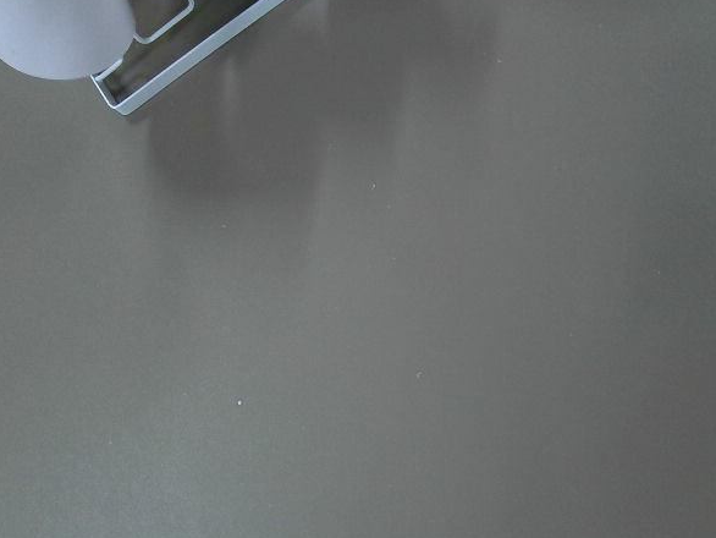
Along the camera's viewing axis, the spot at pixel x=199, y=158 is 38 centimeters out.
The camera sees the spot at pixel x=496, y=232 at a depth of 35 centimeters.
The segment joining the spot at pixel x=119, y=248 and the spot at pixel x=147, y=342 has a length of 7 centimeters.
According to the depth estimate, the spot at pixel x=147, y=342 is 38 centimeters from the camera.
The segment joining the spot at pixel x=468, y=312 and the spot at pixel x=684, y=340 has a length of 13 centimeters.
